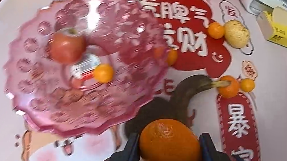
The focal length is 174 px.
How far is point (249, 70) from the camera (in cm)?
39.3
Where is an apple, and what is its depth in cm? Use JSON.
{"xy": [68, 46], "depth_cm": 24.1}
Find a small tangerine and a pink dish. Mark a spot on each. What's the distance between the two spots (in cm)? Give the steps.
Small tangerine: at (103, 73), depth ≈ 26.4 cm
Pink dish: at (84, 64), depth ≈ 28.7 cm
Offset in the image plane ≈ 5.5 cm
Depth offset = 28.7 - 26.4 = 2.3 cm
Distance = √(offset in the image plane² + depth offset²) = √(5.5² + 2.3²) = 6.0 cm
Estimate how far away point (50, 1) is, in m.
0.329
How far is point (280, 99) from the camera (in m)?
0.387
